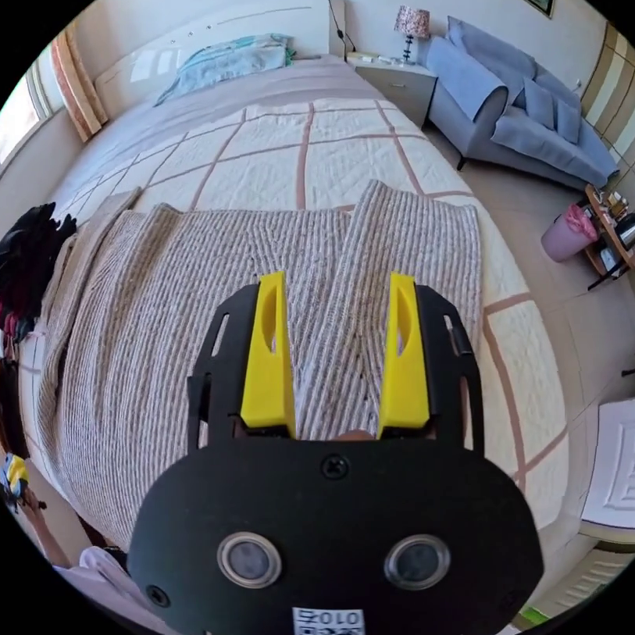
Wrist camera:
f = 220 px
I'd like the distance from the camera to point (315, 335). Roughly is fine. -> The depth is 20 cm.
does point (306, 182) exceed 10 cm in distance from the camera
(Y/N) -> Y
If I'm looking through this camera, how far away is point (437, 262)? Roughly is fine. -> 23 cm from the camera.
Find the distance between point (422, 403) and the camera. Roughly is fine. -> Somewhere near 6 cm.
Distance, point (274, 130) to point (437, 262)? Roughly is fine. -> Straight line: 44 cm.
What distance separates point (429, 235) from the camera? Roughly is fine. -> Approximately 24 cm.
